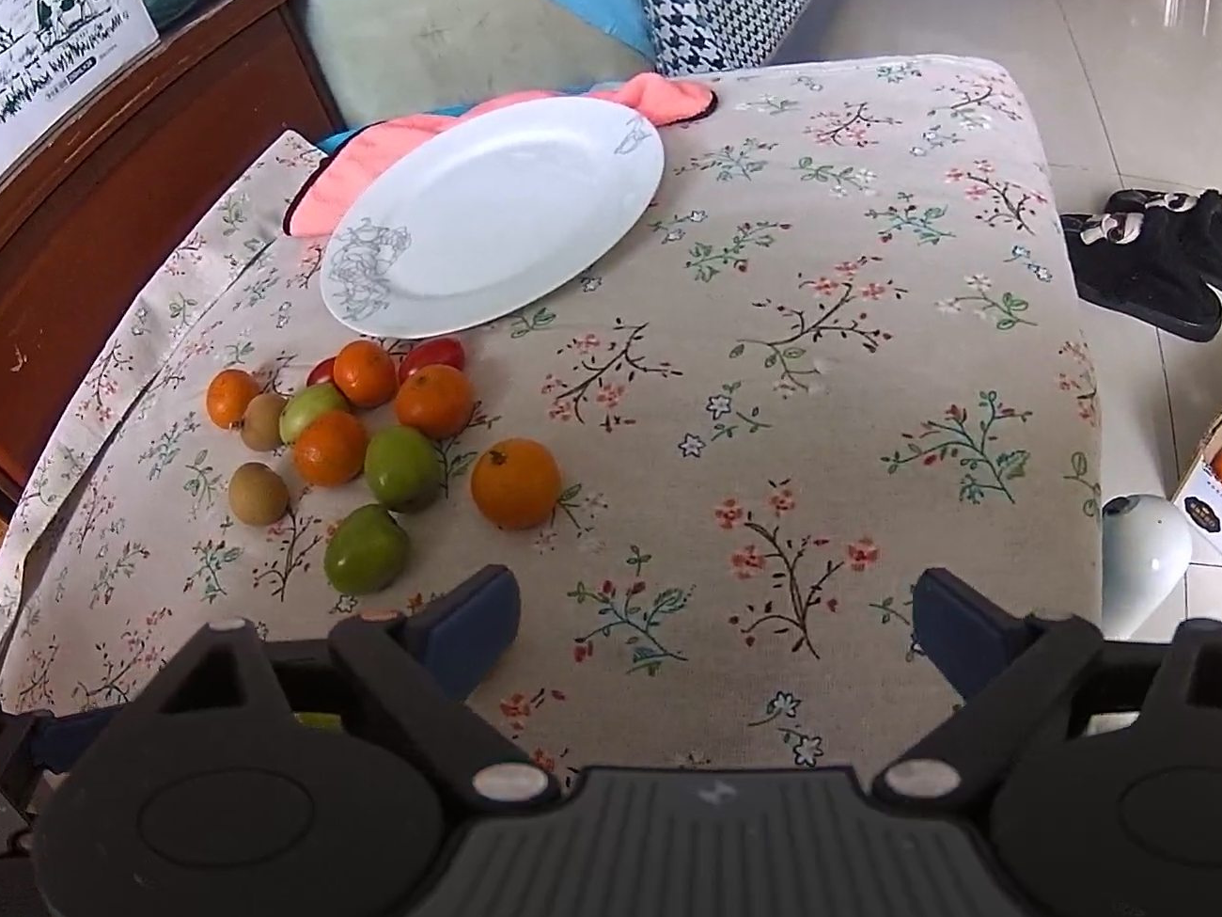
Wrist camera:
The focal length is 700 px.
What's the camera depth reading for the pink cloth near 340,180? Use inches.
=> 16.0 inches
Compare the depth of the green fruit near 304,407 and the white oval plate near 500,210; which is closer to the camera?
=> the green fruit
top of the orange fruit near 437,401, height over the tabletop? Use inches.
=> 1.1 inches
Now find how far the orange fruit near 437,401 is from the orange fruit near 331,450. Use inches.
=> 2.0 inches
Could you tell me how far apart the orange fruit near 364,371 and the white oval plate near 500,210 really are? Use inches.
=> 5.2 inches
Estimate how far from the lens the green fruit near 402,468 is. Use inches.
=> 9.3 inches
